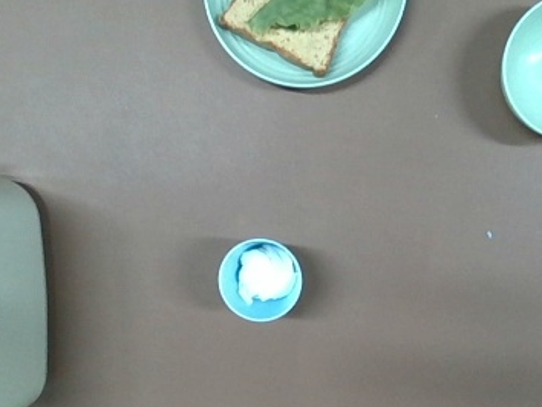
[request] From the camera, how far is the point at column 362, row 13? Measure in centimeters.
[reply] ~60.3 cm
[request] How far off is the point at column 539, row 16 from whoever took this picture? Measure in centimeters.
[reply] ~56.9 cm
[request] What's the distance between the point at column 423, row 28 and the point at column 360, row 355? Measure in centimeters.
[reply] ~34.3 cm
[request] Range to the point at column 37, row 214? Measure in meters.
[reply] ~0.628 m
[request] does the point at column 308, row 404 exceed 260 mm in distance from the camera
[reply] yes
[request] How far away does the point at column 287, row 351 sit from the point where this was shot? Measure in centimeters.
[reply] ~62.5 cm
